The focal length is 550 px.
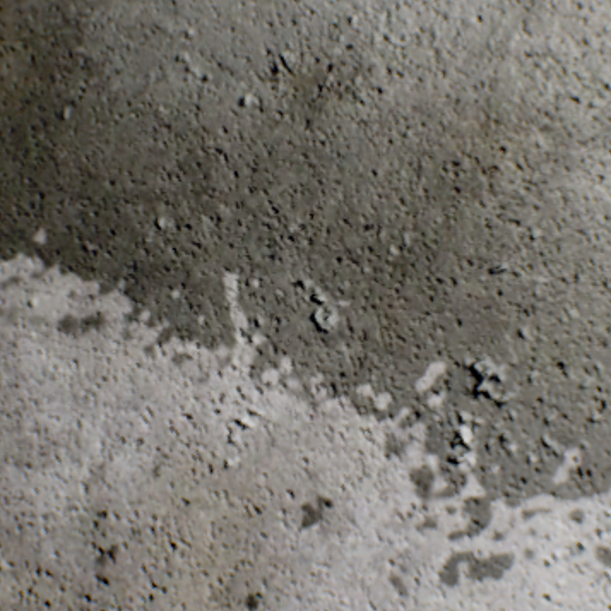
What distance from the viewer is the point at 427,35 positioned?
25.5 inches

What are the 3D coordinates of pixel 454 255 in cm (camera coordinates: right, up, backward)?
(18, 6, -66)

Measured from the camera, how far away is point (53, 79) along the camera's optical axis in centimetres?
67

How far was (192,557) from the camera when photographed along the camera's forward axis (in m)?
0.67

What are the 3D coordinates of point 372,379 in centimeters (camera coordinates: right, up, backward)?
(8, -9, -67)

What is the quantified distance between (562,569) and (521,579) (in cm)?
5

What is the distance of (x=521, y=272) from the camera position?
654 millimetres

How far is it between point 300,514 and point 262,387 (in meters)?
0.16

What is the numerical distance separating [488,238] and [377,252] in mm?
133

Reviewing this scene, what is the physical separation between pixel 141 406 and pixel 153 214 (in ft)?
0.77

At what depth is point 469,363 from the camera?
66 centimetres

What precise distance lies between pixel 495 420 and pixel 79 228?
557 mm

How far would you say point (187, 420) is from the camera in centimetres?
67

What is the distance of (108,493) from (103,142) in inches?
17.0

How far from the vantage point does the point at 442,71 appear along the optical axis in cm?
65

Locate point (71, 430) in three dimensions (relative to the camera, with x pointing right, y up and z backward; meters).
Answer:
(-0.29, -0.15, -0.68)

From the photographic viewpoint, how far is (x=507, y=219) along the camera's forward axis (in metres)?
0.65

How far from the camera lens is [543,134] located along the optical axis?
65 centimetres
